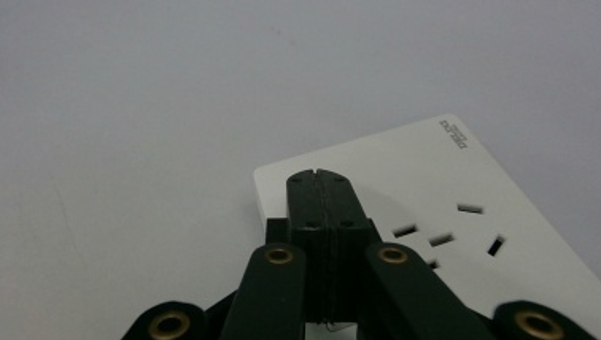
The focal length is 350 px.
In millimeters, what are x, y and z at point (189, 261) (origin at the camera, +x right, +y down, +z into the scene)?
(-44, 36, 134)

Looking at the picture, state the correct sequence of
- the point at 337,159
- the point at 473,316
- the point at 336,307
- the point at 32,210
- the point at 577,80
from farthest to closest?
the point at 577,80 → the point at 32,210 → the point at 337,159 → the point at 336,307 → the point at 473,316

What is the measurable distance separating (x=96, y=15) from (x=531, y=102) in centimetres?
29.6

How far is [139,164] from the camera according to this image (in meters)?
0.17

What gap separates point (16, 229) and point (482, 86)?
23.5 centimetres

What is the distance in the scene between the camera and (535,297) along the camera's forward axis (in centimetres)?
9.6

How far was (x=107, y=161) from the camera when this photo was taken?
169 millimetres

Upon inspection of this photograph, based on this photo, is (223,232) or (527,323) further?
(223,232)

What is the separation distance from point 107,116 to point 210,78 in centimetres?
6.2

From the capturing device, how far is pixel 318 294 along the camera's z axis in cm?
7.8

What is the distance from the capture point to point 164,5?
0.26 metres

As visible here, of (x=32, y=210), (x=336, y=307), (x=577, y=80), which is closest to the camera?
(x=336, y=307)

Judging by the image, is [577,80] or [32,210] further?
[577,80]

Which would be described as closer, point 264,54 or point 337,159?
point 337,159

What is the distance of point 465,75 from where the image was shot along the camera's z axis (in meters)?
0.19

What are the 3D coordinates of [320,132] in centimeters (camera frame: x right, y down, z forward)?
(1.0, -1.8, 17.1)

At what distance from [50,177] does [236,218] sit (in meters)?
0.10

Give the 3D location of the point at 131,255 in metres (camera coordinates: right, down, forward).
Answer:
(-0.069, 0.035, 0.137)

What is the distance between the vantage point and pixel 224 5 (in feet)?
0.83

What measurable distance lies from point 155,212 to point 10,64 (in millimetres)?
180

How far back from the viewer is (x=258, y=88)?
0.19 m

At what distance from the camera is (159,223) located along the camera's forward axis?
0.477 feet

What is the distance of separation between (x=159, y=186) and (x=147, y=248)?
3.1cm
